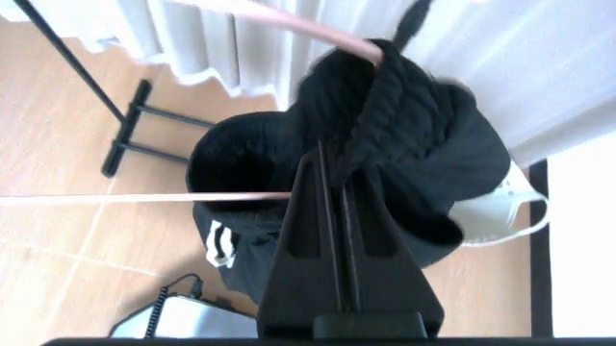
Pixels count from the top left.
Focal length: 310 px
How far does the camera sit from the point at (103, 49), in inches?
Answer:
47.4 in
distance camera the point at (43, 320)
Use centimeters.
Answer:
91.1 cm
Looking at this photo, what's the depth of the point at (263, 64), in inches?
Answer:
46.2 in
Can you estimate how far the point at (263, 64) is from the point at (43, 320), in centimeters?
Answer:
107.8 cm
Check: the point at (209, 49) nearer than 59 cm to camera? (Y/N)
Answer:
N
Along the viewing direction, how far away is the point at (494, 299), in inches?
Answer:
46.8 in
